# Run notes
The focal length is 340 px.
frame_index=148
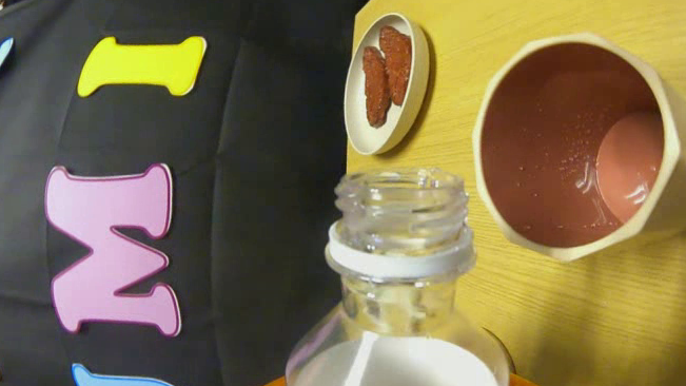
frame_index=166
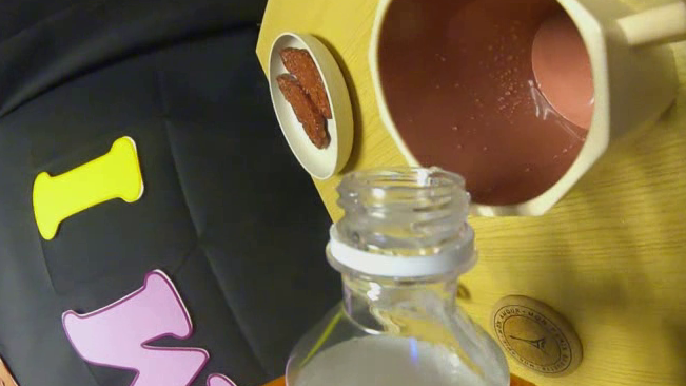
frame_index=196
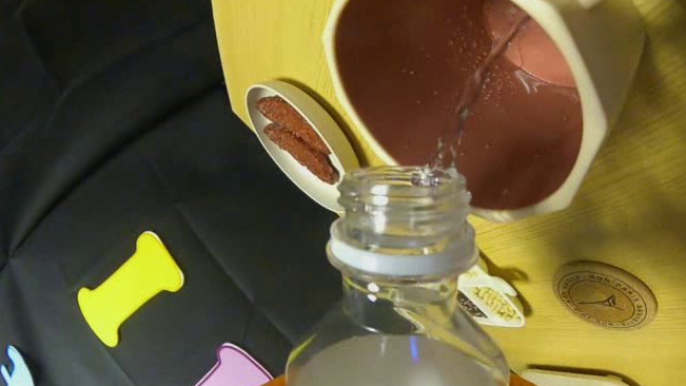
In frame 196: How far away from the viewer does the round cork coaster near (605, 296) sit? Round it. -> about 21 centimetres
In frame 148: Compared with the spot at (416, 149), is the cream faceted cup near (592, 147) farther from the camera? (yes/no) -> no
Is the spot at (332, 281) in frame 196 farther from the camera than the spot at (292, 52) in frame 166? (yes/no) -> yes
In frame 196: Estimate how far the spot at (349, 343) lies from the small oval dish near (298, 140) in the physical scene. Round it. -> about 37 centimetres
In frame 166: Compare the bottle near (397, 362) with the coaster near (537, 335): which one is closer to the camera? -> the bottle
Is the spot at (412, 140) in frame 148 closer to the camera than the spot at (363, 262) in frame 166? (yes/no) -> no
